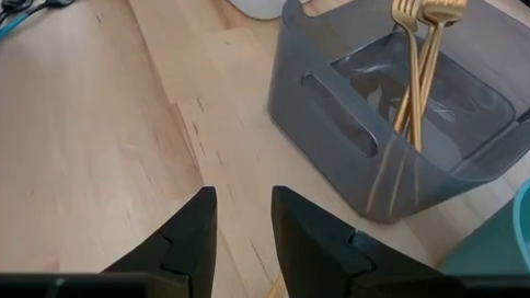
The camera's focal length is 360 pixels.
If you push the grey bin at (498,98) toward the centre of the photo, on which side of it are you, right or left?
right
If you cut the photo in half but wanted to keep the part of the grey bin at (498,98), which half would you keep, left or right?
right
